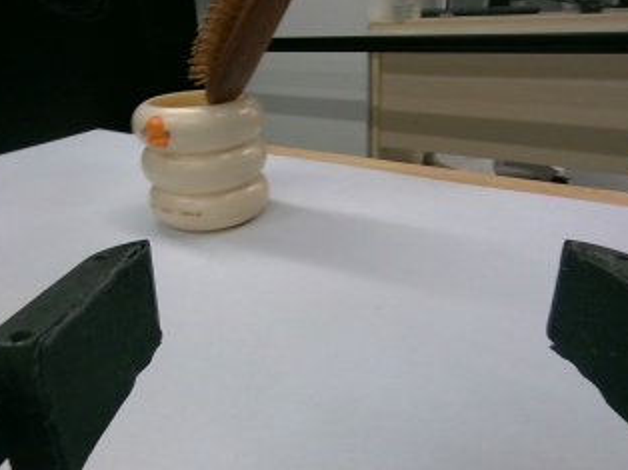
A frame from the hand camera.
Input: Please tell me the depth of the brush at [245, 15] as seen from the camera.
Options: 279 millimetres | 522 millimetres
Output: 279 millimetres
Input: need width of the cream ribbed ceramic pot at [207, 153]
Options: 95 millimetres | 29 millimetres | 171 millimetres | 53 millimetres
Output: 95 millimetres
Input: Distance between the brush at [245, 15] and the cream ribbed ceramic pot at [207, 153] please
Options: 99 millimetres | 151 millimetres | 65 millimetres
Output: 99 millimetres
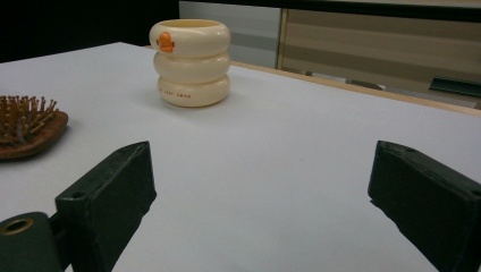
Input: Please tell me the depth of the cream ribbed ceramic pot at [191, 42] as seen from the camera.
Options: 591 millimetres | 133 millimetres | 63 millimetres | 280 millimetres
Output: 280 millimetres
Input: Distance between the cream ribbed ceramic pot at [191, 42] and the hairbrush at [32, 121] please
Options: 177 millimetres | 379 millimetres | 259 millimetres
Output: 177 millimetres
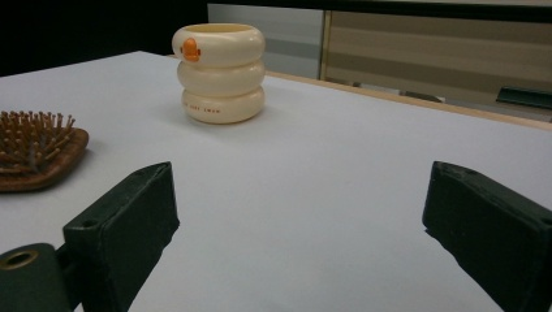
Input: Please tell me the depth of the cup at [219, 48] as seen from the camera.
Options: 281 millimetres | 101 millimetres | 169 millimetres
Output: 281 millimetres
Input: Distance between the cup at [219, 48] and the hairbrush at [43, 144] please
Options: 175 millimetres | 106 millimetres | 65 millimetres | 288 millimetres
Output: 175 millimetres
